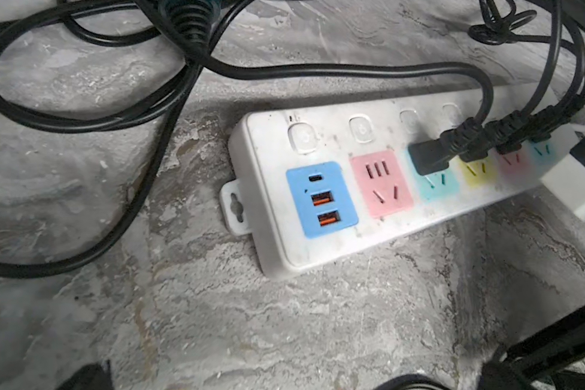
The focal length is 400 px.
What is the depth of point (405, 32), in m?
0.339
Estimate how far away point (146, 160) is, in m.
0.201
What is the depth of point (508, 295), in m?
0.278
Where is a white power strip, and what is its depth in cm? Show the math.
Position in the image: (328, 193)
Opposite edges: (373, 100), (420, 229)
Size in pixels = sqrt((420 - 373)^2 + (229 - 100)^2) = 137 px
Physical size ≈ 7.6 cm
Depth = focal length * physical size / size in pixels = 400 * 7.6 / 137 = 22.2 cm
